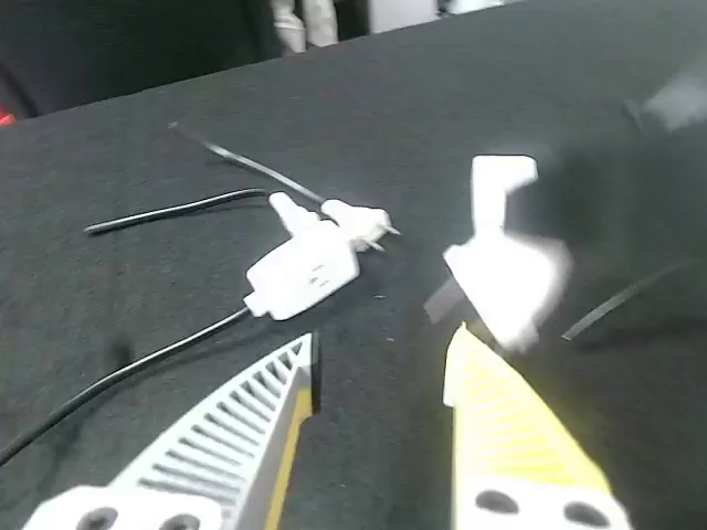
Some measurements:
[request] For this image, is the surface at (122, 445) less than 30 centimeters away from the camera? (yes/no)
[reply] yes
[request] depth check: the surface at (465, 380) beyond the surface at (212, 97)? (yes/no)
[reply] no
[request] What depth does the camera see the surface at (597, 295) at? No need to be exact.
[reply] about 24 centimeters
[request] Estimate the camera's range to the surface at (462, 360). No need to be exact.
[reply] about 11 centimeters
